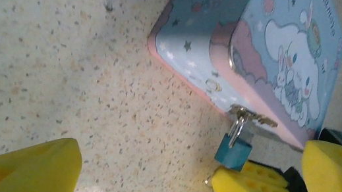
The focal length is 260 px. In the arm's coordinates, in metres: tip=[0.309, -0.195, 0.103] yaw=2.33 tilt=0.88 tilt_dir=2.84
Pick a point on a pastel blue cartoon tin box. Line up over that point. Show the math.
Pastel blue cartoon tin box: pixel (266, 33)
Spot straight below the gripper: (82, 106)
Error right in the picture ~ 0.080 m
Error up in the picture ~ 0.044 m
Picture right, in the arm's axes = (cos(yaw), sin(yaw)) = (cos(2.33), sin(2.33)) = (-0.688, 0.725)
Picture up, in the arm's axes = (-sin(yaw), cos(yaw)) = (-0.725, -0.688)
Move = error right * picture right + error up * picture up = 0.080 * (-0.688, 0.725) + 0.044 * (-0.725, -0.688) = (-0.087, 0.028) m
Target = tip + move = (0.309, -0.195) + (-0.087, 0.028) = (0.222, -0.167) m
Length of the move = sqrt((-0.087)**2 + 0.028**2) = 0.091 m
Lined up before moving (within 0.02 m)? 0.091 >= 0.02, so no
